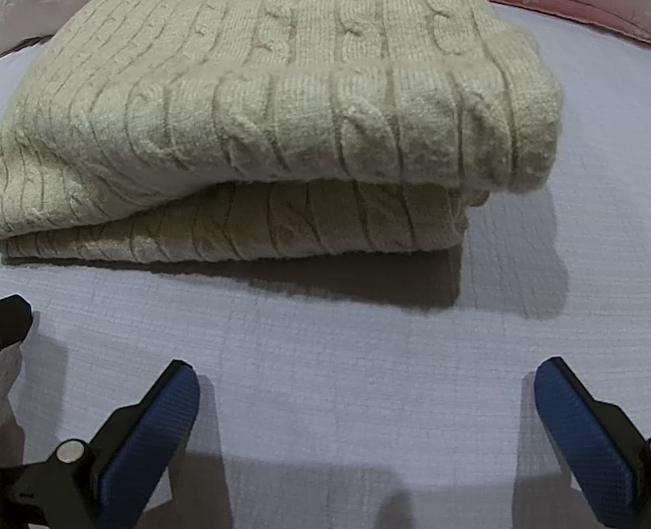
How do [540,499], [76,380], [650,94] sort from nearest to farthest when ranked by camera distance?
[540,499] < [76,380] < [650,94]

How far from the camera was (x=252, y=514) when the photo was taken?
93mm

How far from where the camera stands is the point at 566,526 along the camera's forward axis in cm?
7.9

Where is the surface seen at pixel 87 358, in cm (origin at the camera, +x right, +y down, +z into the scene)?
(-8.8, 3.4, 12.3)

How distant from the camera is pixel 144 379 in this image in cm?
11.8

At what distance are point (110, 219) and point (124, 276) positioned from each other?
0.080ft

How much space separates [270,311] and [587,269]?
0.116 meters

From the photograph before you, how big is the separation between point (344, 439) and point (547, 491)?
62 mm

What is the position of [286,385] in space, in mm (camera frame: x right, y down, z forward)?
(-12, 36, 114)

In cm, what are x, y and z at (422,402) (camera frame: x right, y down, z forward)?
(2.8, 4.0, 10.7)

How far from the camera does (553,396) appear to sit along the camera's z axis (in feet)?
0.298

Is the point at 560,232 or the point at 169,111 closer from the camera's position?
the point at 169,111

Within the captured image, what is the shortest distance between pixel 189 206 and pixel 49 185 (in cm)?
6.1

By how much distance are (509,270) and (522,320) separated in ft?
0.064

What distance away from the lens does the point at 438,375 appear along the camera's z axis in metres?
0.111

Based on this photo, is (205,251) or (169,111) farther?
(205,251)

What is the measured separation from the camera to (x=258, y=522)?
0.299 feet

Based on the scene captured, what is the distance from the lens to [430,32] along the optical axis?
8.9 centimetres

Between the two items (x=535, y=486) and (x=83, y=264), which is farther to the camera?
(x=83, y=264)

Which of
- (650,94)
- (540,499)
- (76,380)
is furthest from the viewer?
(650,94)

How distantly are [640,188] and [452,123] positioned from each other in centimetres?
14.0

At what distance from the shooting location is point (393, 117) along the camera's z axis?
7.7 cm

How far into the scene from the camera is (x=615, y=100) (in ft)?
0.585
